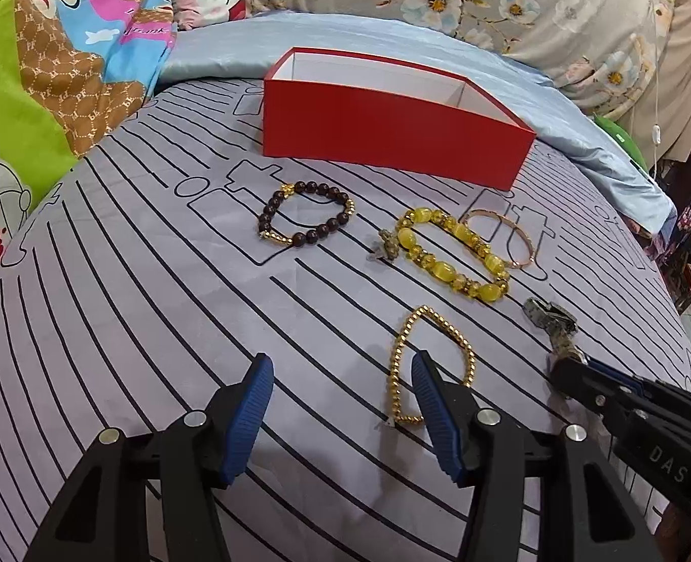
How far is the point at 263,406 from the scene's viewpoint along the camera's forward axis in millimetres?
103

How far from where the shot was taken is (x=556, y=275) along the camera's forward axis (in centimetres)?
19.9

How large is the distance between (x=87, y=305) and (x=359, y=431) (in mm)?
154

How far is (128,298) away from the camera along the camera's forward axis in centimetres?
13.5

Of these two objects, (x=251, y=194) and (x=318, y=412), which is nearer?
(x=318, y=412)

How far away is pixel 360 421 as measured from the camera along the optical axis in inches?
4.75

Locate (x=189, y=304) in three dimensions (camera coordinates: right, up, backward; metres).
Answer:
(-0.078, -0.012, -0.141)

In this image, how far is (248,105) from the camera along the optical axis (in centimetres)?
30.2

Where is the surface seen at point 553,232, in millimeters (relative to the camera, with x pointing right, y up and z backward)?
(187, 43, -233)

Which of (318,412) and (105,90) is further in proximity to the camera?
(105,90)

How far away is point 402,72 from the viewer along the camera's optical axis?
1.062 feet

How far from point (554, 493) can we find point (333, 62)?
41.9cm

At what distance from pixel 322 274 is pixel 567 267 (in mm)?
197

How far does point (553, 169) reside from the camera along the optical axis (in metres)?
0.334

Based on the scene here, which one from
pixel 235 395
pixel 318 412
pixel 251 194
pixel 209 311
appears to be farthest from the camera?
pixel 251 194

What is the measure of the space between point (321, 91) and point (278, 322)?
161 millimetres

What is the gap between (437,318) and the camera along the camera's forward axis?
15.7 centimetres

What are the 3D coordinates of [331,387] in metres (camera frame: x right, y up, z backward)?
(-0.006, -0.046, -0.129)

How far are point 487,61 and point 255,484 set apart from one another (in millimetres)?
1208

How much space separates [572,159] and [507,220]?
40.2cm

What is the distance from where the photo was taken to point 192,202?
18.5cm

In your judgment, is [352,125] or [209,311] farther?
[352,125]

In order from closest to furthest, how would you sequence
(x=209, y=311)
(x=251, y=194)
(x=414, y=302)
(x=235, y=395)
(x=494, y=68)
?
1. (x=235, y=395)
2. (x=209, y=311)
3. (x=414, y=302)
4. (x=251, y=194)
5. (x=494, y=68)
